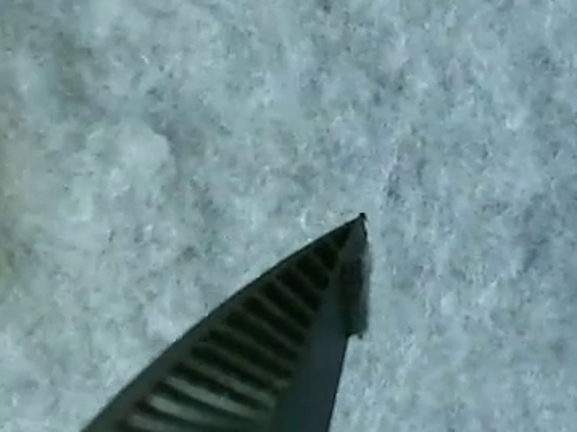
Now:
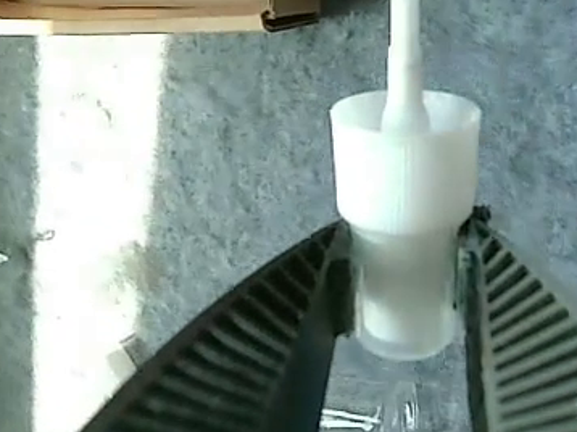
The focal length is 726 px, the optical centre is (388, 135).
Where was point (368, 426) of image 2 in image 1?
out of view
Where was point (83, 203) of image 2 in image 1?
out of view
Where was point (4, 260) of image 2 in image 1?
out of view
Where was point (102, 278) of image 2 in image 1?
out of view
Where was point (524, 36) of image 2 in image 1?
hidden
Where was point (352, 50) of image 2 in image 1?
out of view
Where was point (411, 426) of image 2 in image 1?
out of view
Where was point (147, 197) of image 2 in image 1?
out of view
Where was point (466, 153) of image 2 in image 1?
moved
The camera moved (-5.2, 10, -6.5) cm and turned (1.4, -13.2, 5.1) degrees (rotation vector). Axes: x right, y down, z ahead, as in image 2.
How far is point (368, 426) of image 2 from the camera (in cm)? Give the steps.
In image 1: out of view, so can't triangulate
Depth ≈ 30.1 cm
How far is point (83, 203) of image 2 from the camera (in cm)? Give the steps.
In image 1: out of view, so can't triangulate
Depth ≈ 32.7 cm
